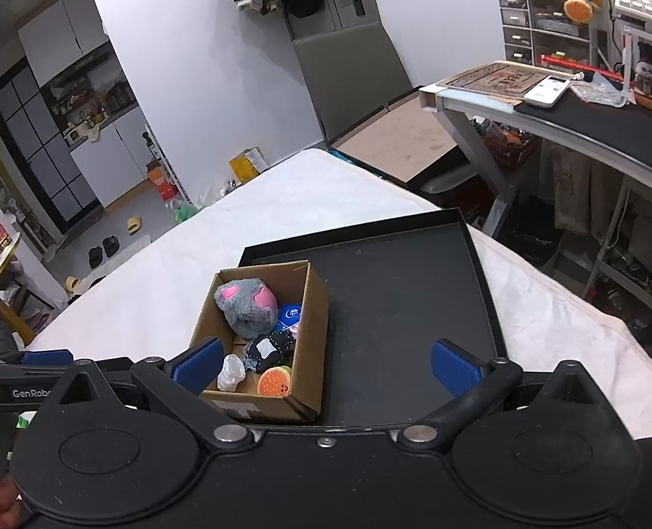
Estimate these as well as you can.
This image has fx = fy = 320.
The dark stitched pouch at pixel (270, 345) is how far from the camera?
approximately 0.425 m
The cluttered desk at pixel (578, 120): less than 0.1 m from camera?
no
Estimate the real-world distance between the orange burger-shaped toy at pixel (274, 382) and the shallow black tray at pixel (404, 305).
approximately 0.218 m
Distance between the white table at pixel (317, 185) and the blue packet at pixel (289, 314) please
approximately 0.410 m
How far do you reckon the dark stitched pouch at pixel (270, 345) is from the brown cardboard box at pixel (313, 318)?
approximately 0.073 m
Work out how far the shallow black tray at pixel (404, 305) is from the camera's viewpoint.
approximately 0.469 m
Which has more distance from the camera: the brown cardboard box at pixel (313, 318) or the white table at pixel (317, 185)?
the white table
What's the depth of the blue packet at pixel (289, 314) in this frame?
approximately 0.476 m
